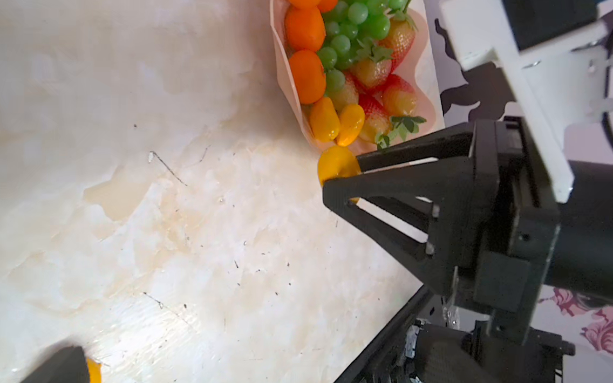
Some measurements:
Is the point at (564, 250) nearer the camera than the point at (262, 143), or is it the reverse? point at (564, 250)
Tell me the distance between the camera and the point at (155, 360). Use m. Number only. 0.226
depth of the point at (292, 206)
Use m. Number only. 0.334
The point at (381, 320) or the point at (372, 16), which one's closer? point at (372, 16)
Say the depth of the point at (67, 313). Use m. Number only. 0.185
